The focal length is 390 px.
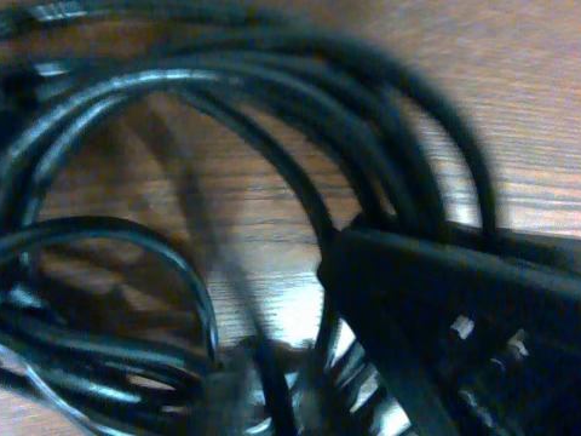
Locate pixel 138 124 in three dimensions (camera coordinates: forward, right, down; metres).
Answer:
(0.116, -0.045, -0.028)

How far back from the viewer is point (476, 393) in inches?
3.33

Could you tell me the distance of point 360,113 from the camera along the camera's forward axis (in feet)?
0.411

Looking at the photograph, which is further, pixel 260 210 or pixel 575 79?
pixel 575 79

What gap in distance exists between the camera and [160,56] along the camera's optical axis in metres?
0.108

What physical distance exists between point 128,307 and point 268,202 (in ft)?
0.192

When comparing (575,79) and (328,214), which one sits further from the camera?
(575,79)

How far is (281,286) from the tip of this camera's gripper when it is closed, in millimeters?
55

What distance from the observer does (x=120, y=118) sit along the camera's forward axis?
114mm

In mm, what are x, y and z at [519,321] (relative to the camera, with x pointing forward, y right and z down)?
(70, 41, 19)

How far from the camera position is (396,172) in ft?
0.412

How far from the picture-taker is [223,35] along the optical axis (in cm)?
11.4

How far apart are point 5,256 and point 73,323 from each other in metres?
0.036

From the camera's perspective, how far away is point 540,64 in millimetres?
163

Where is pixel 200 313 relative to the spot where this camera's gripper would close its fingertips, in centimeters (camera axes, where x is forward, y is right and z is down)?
(3.7, -2.8, -0.2)

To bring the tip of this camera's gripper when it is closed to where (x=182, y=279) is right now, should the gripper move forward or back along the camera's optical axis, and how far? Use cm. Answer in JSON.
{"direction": "forward", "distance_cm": 3.3}

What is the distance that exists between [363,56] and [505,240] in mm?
72

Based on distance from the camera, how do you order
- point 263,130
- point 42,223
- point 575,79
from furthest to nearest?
point 575,79, point 263,130, point 42,223

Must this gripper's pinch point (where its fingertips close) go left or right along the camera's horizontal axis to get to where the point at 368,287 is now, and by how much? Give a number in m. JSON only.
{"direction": "right", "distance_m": 0.020}

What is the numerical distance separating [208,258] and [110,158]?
45mm

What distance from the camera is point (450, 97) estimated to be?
0.152m

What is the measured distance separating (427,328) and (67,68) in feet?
0.366

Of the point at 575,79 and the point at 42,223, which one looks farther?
the point at 575,79

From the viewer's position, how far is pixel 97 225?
0.365 ft

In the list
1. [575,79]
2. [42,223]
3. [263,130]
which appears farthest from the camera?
[575,79]

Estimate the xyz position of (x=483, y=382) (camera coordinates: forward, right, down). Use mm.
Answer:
(84, 41, 35)
